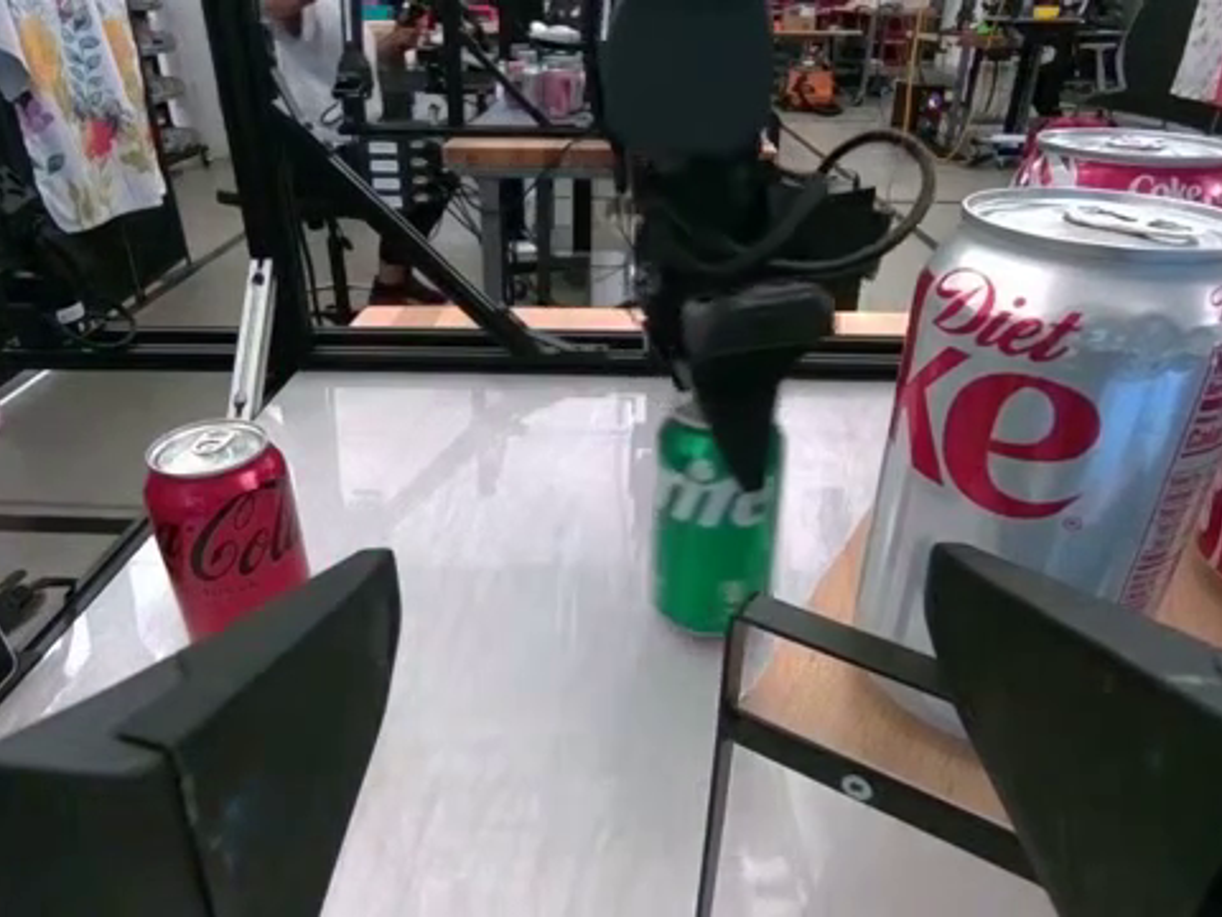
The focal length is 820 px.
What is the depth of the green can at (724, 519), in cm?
41.0
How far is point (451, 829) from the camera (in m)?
0.365
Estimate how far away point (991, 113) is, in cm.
508.8
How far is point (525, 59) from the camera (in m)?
2.887
